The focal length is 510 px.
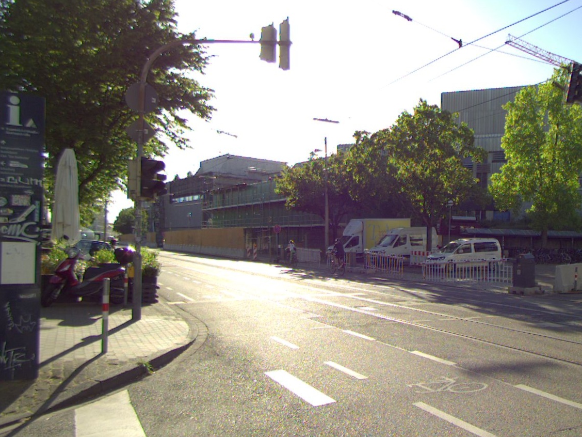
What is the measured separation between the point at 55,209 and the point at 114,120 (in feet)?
35.9

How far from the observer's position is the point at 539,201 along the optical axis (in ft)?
128

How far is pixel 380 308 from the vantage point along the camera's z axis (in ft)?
37.6

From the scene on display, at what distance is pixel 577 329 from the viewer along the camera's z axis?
29.1 feet

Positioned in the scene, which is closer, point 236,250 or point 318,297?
point 318,297

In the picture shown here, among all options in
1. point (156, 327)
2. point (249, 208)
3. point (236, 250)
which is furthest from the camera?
point (249, 208)

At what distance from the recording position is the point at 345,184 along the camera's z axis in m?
41.8

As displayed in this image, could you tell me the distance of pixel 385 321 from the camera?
965cm

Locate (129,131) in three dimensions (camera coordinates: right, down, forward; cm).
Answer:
(-309, -161, 1050)

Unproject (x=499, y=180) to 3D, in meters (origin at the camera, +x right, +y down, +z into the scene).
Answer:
(16.95, -2.99, 39.81)

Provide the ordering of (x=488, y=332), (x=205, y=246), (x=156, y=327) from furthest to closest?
(x=205, y=246), (x=156, y=327), (x=488, y=332)

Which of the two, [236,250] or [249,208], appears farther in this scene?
[249,208]

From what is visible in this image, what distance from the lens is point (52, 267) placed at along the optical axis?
36.9 feet

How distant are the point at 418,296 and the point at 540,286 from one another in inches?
281

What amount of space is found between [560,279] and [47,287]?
16.6 meters

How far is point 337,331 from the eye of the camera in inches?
333

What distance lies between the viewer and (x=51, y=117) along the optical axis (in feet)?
61.8

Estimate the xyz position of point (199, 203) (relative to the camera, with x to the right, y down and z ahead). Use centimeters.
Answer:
(-1401, -221, 8204)

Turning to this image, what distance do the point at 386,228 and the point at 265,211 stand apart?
29922 mm

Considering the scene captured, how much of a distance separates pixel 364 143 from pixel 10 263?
28.1 m

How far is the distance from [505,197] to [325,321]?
1368 inches

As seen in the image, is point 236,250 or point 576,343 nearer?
point 576,343

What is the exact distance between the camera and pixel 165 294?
1511 cm
